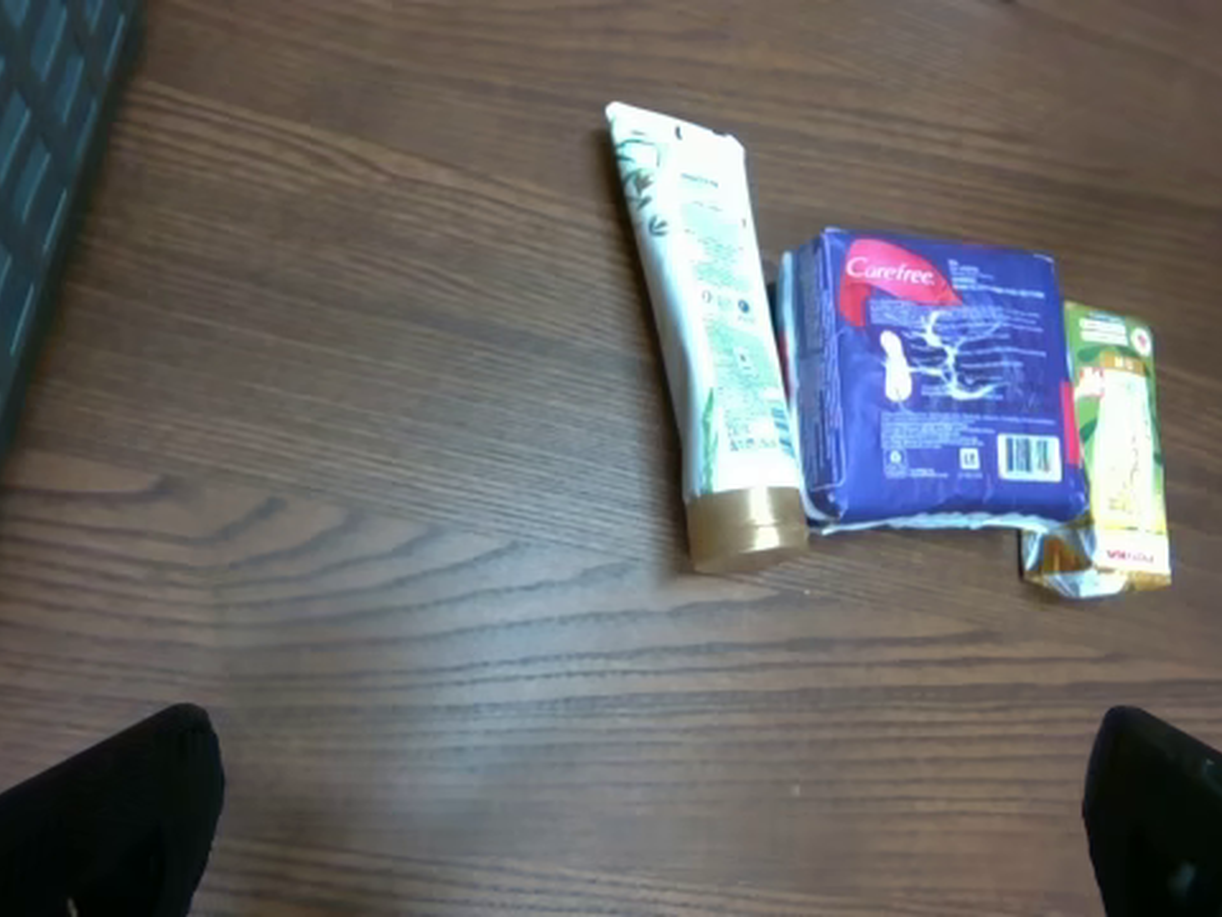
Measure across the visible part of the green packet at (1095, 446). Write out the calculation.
Physical size ≈ 13.6 cm
Edge pixels: (1095, 309), (1095, 594)
Size in the image = 594 - 309 = 285 px
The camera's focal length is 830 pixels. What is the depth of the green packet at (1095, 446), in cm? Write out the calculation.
Depth = focal length * physical size / size in the image = 830 * 13.6 / 285 = 39.6 cm
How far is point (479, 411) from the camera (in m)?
0.349
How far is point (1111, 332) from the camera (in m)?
0.395
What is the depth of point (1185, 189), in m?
0.497
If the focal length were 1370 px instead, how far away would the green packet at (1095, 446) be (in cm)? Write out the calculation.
Depth = focal length * physical size / size in the image = 1370 * 13.6 / 285 = 65.4 cm
